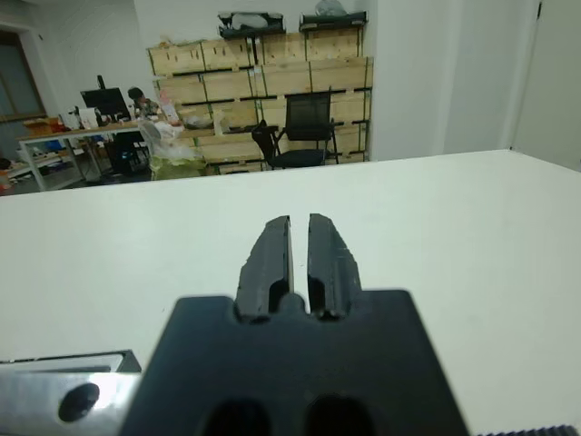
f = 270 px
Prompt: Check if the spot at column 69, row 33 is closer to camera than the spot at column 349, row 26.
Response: nope

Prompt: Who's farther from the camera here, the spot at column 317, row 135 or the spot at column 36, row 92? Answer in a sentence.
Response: The spot at column 36, row 92 is farther.

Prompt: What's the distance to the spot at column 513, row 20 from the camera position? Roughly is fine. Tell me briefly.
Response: Approximately 203 centimeters.

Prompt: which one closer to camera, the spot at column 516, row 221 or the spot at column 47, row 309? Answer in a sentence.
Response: That would be the spot at column 47, row 309.

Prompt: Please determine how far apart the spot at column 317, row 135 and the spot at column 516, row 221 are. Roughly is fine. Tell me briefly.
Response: Looks like 223 centimeters.

